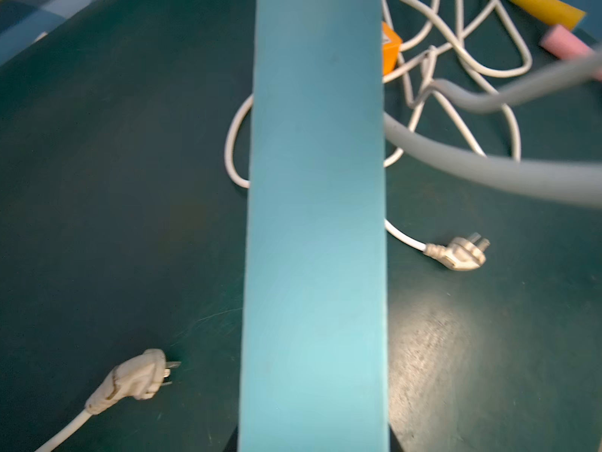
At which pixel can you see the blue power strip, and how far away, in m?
(314, 234), 0.065 m

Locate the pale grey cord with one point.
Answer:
[500, 172]

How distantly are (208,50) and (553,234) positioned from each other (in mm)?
450

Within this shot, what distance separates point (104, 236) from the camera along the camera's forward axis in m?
0.237

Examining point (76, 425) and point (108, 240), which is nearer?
point (76, 425)

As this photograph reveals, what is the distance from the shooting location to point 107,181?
251 mm

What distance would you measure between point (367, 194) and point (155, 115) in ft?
0.932

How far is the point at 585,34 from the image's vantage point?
388mm

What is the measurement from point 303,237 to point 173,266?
21.0cm

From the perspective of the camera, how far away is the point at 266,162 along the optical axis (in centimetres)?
7.0

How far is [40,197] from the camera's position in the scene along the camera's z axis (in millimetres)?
241

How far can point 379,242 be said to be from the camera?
6.5 cm

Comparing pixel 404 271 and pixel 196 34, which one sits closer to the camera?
pixel 404 271

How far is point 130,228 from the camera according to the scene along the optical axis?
24.2 cm

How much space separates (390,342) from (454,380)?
73 mm

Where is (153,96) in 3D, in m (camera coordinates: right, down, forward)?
(-0.154, -0.125, 0.281)

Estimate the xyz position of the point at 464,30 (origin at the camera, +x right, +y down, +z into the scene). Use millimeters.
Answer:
(224, -248, 355)

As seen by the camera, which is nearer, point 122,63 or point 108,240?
point 108,240

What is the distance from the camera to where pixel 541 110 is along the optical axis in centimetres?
33.9
